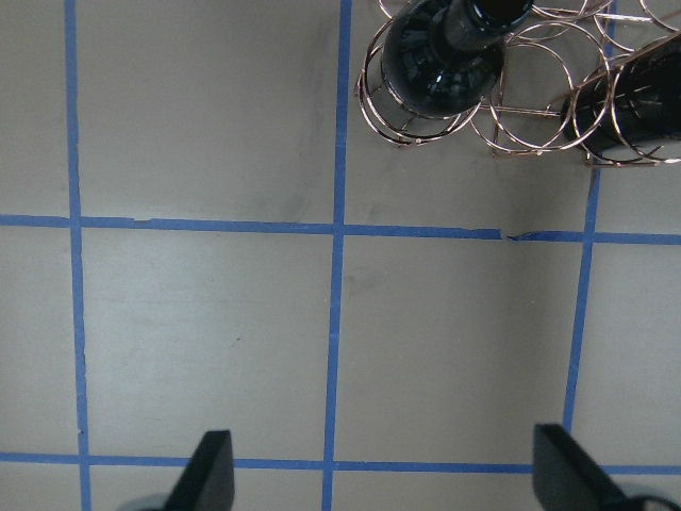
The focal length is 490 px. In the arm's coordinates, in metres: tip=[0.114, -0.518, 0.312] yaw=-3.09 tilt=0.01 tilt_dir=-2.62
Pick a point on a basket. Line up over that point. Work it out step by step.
Basket: pixel (531, 117)
Going straight down, the gripper lands at: (353, 287)
Error right in the picture ≈ 0.164 m
Error up in the picture ≈ 0.156 m
Picture right, in the arm's axes = (cos(yaw), sin(yaw)) = (cos(-3.09), sin(-3.09)) = (-0.999, -0.052)
Picture up, in the arm's axes = (-sin(yaw), cos(yaw)) = (0.052, -0.999)
Move = error right · picture right + error up · picture up = 0.164 · (-0.999, -0.052) + 0.156 · (0.052, -0.999) = (-0.156, -0.164) m
New position = tip + move = (0.114, -0.518) + (-0.156, -0.164) = (-0.042, -0.682) m
Length of the move = √((-0.156)² + (-0.164)²) = 0.226 m
Lined up already (within 0.02 m)? 0.226 ≥ 0.02, so no
